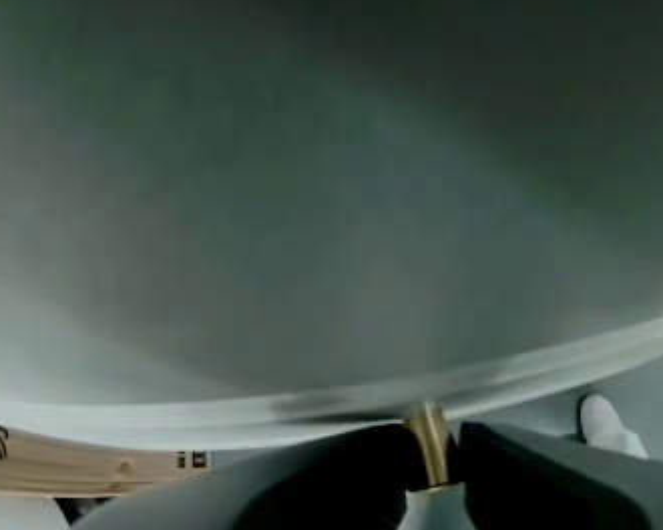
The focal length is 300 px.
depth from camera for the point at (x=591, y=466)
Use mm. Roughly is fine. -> 40
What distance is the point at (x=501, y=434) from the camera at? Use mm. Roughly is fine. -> 72
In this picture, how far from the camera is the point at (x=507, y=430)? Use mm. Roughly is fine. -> 74
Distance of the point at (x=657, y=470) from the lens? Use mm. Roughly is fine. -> 30
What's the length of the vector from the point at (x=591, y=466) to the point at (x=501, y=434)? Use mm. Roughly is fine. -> 33
